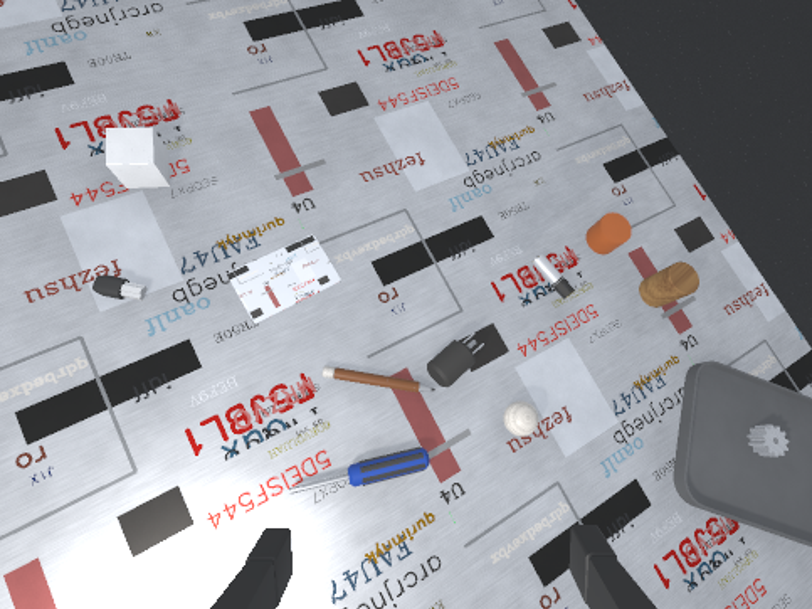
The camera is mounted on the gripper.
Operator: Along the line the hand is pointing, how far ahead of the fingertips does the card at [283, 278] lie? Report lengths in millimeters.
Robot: Around 256 mm forward.
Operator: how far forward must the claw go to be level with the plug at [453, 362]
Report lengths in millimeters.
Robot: Estimated 221 mm.
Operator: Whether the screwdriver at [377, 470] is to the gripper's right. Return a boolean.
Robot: False
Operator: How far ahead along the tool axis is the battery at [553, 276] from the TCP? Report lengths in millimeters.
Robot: Still 296 mm.
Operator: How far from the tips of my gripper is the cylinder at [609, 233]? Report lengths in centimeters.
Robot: Distance is 38.4 cm.
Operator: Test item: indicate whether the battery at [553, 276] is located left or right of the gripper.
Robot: Right, as far as I can tell.
